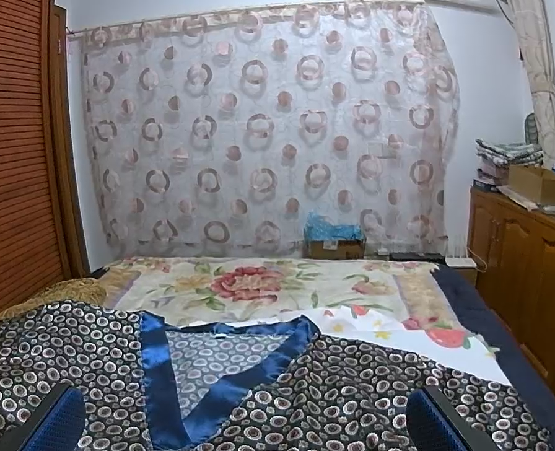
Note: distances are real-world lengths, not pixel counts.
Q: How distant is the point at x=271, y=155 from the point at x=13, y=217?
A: About 1.39 m
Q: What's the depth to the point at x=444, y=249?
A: About 2.11 m
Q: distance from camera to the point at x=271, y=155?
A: About 2.11 m
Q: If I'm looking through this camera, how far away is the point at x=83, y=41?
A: About 1.98 m
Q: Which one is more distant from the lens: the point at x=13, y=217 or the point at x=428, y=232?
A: The point at x=428, y=232
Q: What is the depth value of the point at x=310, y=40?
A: About 1.94 m
